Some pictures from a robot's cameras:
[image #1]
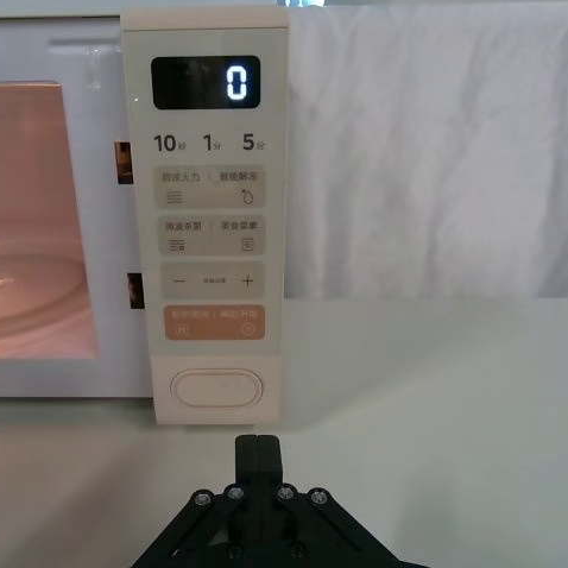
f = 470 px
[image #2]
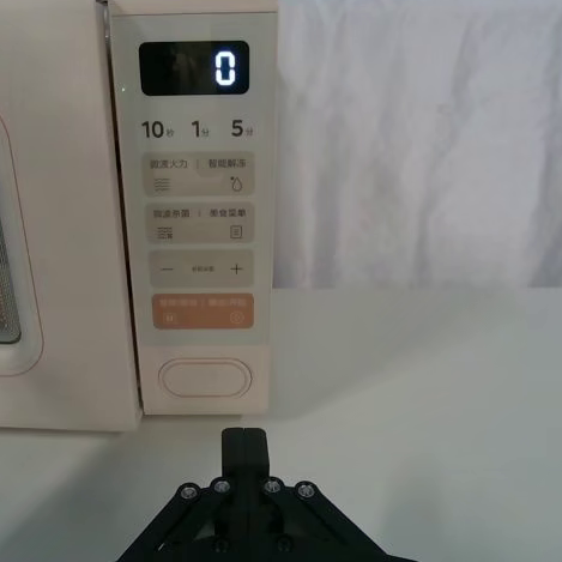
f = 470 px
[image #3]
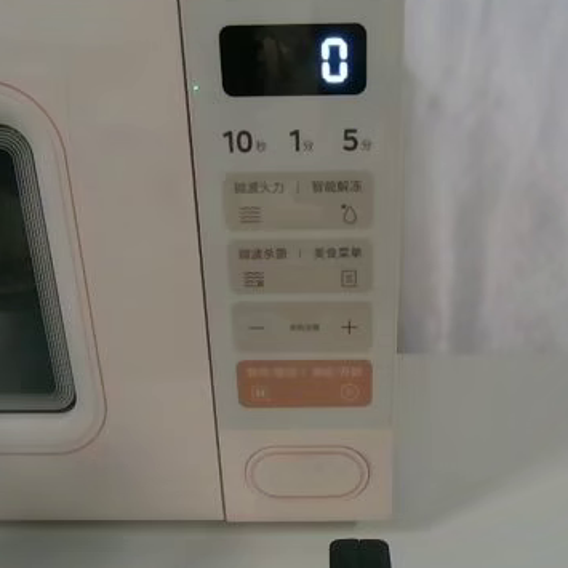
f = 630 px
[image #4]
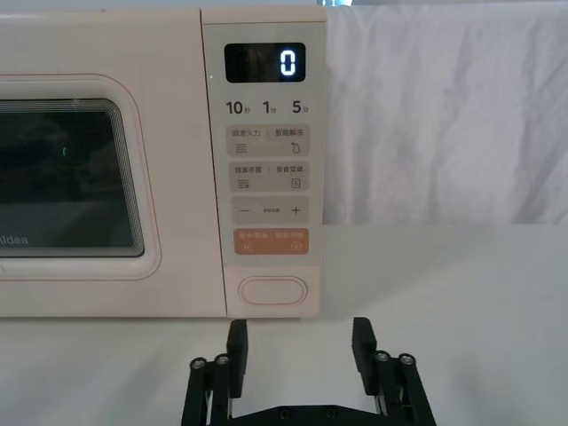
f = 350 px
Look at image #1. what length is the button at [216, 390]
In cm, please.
5.7 cm end to end.
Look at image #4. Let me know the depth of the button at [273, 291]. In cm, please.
About 29.1 cm.
